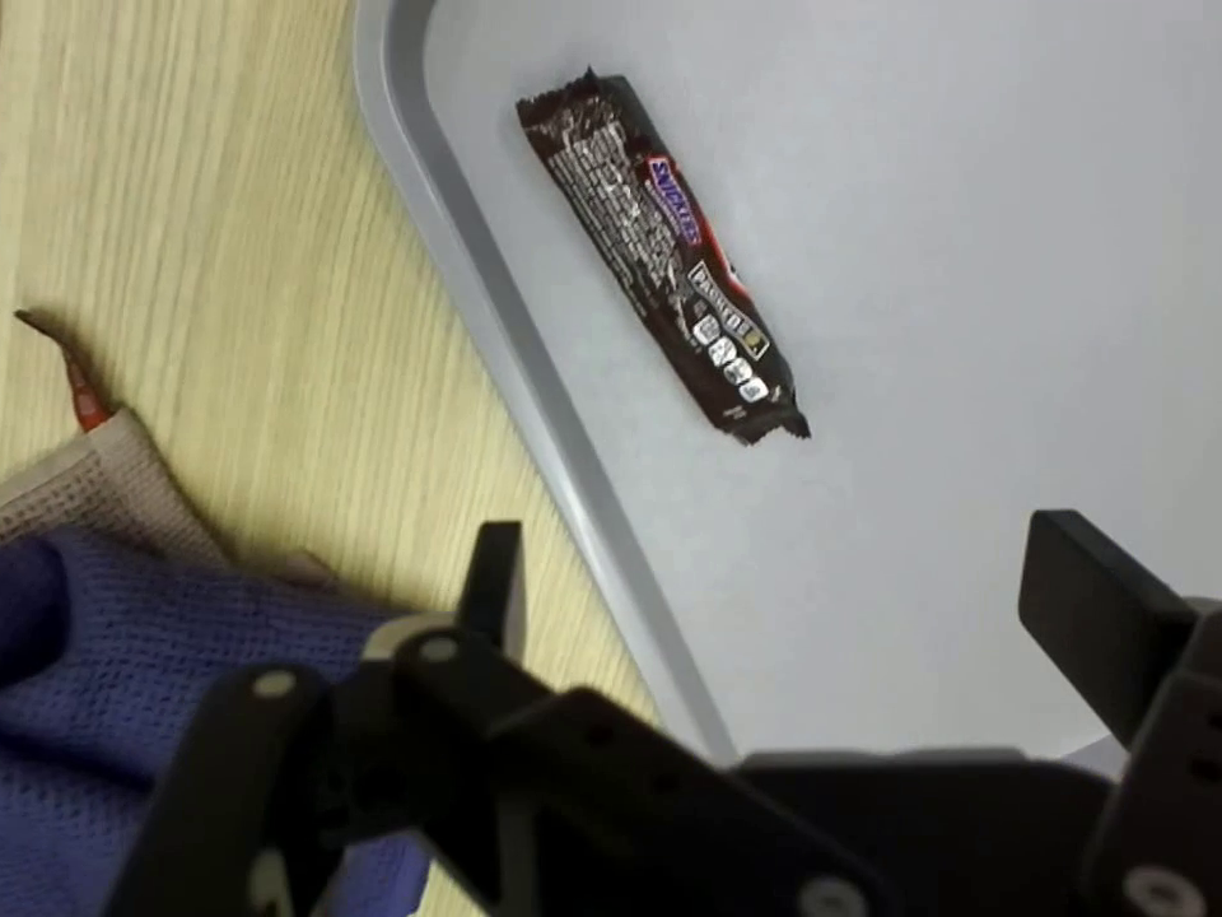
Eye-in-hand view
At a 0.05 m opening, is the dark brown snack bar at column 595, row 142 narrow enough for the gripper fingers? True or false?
true
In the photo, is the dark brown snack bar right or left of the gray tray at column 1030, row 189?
left
